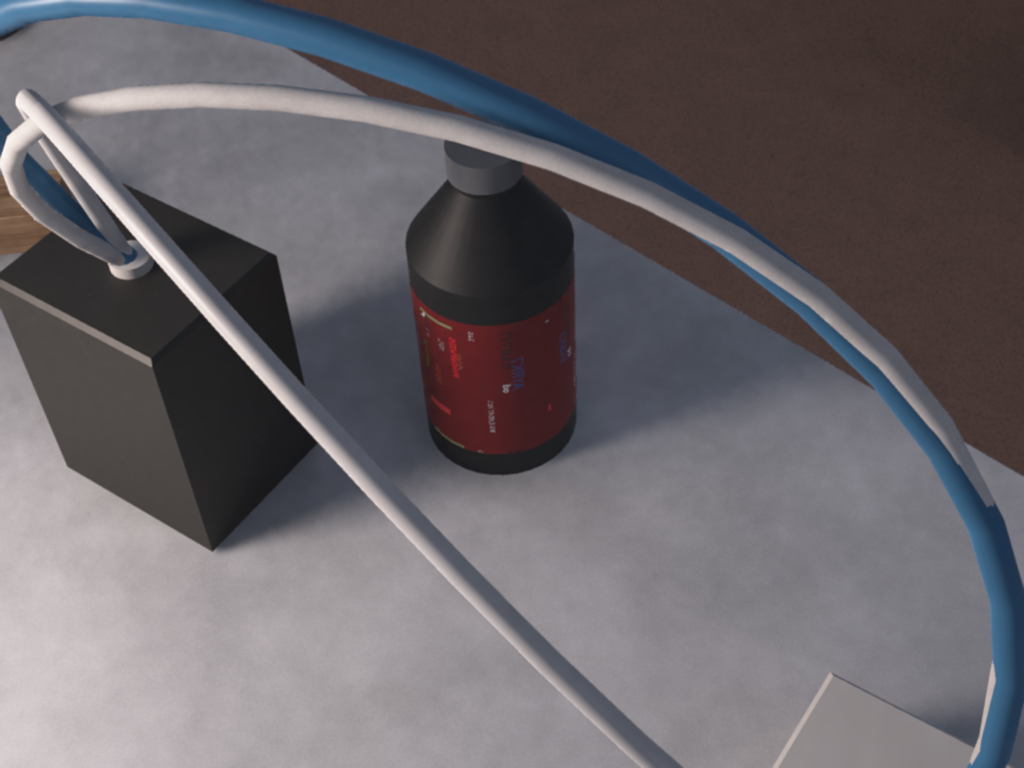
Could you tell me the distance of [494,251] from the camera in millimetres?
576

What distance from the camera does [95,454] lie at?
644 mm

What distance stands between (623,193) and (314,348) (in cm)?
35.6

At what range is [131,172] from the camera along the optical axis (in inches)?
32.19

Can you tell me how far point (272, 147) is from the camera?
82.7cm

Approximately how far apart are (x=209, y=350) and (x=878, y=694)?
29.5 centimetres

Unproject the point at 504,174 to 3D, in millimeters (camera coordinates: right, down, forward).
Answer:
(-3, -80, 563)

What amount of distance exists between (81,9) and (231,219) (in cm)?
36.4

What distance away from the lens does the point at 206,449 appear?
604mm

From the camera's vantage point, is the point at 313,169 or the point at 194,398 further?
the point at 313,169

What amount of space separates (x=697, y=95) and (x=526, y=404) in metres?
1.285

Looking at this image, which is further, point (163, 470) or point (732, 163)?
point (732, 163)

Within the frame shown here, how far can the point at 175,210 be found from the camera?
609 mm

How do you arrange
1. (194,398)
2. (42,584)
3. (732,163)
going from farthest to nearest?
1. (732,163)
2. (42,584)
3. (194,398)

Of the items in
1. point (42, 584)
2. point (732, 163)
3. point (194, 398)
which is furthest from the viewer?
point (732, 163)

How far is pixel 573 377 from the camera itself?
652 millimetres

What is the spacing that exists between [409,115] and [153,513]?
315 mm

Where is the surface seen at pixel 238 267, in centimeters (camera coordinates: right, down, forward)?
(-10.8, -4.6, 58.4)

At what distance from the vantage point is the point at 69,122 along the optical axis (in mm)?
442

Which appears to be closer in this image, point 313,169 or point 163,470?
point 163,470

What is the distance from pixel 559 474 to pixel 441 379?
0.244ft

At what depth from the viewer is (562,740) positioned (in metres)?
0.574

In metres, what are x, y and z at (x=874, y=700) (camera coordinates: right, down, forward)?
(0.131, 0.114, 0.533)
